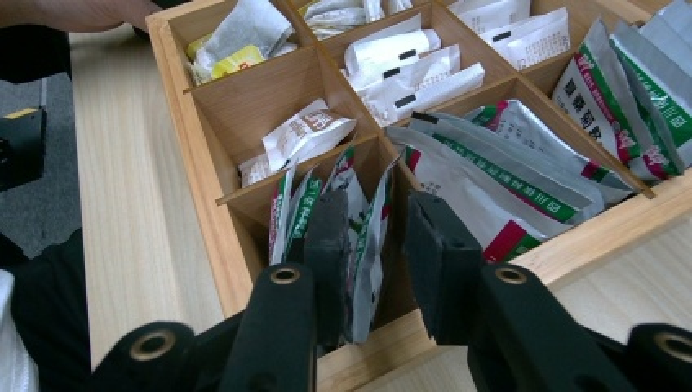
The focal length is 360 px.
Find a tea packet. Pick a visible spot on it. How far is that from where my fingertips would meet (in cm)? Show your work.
Where the fingertips would meet: at (373, 216), depth ~ 11.2 cm
Tea packet: at (314, 131), depth ~ 17.0 cm
Forward = object depth - fingertip depth = 17.0 - 11.2 = 5.8 cm
Right of the fingertips ~ -2.4 cm
Down from the fingertips ~ -3.7 cm
Total distance = sqrt(forward**2 + right**2 + down**2) = sqrt(5.8**2 + (-2.4)**2 + (-3.7)**2) = 7.3 cm
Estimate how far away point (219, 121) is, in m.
0.19
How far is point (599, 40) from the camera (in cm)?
14.4
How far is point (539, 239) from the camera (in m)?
0.12
